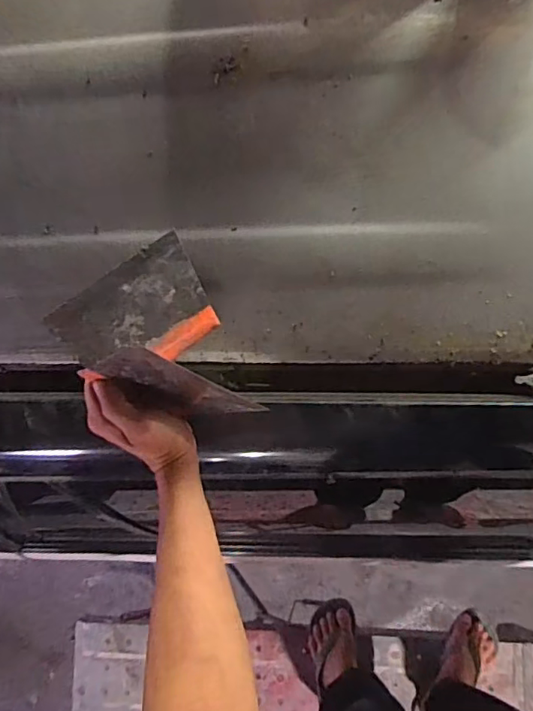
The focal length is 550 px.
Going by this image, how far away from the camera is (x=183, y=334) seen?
19.71 inches

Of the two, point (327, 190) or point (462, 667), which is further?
point (462, 667)

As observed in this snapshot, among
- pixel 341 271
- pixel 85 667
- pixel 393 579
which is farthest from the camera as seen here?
pixel 393 579

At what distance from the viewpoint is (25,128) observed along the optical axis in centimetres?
56.3

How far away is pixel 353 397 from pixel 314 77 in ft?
1.028

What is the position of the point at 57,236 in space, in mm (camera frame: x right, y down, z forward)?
(-210, -120, 557)

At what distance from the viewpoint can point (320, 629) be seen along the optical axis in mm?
1210

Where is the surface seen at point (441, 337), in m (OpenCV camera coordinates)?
(0.164, -0.017, 0.521)

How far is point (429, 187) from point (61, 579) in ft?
7.500

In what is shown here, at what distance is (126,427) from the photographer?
0.460 metres

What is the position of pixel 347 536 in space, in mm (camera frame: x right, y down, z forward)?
(198, 444, 1360)

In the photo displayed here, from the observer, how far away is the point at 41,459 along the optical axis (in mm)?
582

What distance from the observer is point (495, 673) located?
1.163 meters

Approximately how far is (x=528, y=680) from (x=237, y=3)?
134.2cm

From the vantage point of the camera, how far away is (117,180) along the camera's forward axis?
55.8 cm

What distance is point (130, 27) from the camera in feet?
1.854

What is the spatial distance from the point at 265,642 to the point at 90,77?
1.179m

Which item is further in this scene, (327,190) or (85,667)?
(85,667)

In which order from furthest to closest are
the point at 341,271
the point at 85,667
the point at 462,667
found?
1. the point at 85,667
2. the point at 462,667
3. the point at 341,271

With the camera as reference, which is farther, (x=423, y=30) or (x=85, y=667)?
(x=85, y=667)

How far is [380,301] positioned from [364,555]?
3.304ft

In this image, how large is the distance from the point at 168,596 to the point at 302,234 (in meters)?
0.337

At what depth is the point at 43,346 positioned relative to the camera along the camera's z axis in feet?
1.838
